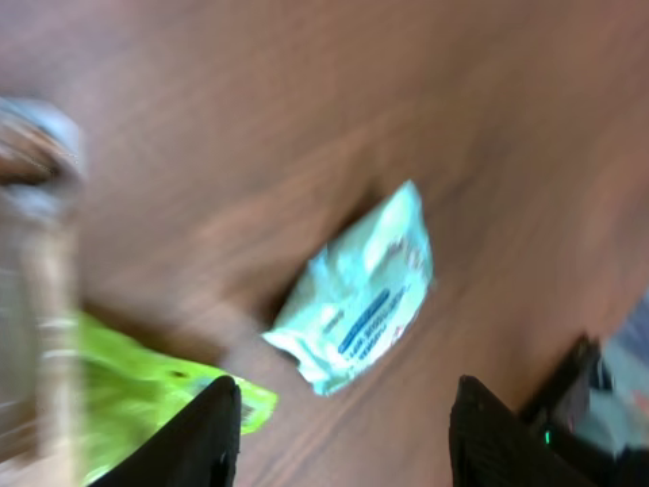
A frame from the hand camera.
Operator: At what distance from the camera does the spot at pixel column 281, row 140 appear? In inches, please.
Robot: 9.9 inches
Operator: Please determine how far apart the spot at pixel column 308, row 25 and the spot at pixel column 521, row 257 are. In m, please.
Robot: 0.289 meters
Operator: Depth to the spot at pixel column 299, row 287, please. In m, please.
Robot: 0.263 meters
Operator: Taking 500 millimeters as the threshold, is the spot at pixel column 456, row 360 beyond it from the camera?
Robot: nope
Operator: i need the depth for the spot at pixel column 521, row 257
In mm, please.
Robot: 410 millimeters
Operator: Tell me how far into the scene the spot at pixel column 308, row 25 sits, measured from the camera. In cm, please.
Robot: 24.7 centimeters
